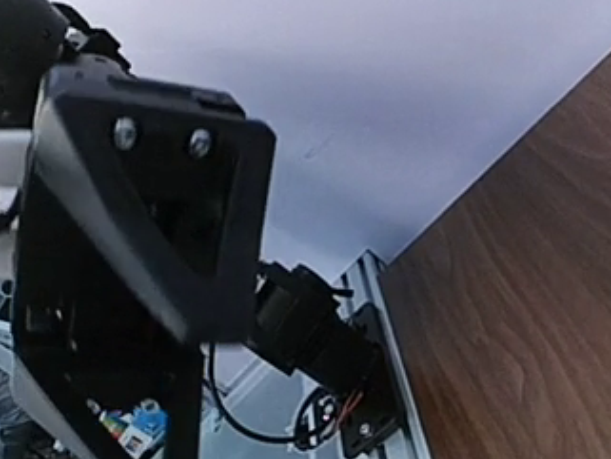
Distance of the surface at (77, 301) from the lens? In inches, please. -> ~8in
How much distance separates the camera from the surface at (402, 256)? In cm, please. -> ~73cm
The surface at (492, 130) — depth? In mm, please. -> ~732mm
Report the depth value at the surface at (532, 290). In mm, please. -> ~505mm
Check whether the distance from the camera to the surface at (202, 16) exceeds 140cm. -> nope
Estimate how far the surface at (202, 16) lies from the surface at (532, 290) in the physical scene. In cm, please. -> ~45cm
